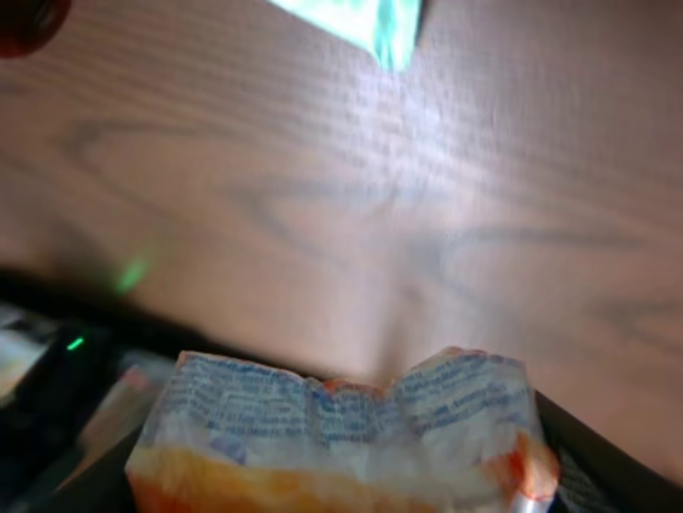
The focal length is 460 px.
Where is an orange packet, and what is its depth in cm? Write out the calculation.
Position in the image: (345, 419)
Endpoints: (143, 431), (541, 431)
Size in the image = 541 - 143 = 398 px
True size ≈ 6.4 cm
Distance from the camera = focal length · true size / size in the image = 460 · 6.4 / 398 = 7.4 cm
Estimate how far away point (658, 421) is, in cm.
27.1
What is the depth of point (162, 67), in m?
0.207
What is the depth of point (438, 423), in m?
0.076
